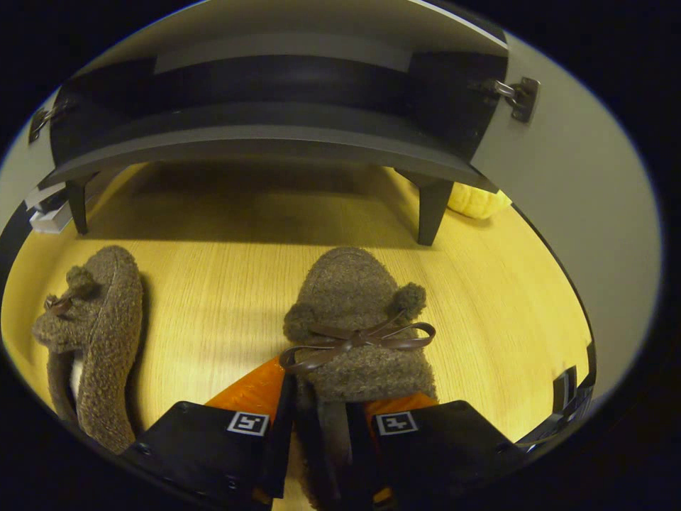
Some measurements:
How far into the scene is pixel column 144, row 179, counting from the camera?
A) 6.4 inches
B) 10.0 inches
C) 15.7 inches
B
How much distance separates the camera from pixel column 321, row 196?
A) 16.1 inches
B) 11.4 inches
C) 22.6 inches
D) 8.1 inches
B
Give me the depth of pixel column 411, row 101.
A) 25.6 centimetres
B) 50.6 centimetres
A
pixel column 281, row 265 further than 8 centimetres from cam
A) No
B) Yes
B
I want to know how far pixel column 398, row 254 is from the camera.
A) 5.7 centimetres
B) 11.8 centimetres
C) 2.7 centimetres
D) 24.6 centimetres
D
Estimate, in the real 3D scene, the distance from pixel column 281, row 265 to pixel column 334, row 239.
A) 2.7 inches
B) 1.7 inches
A
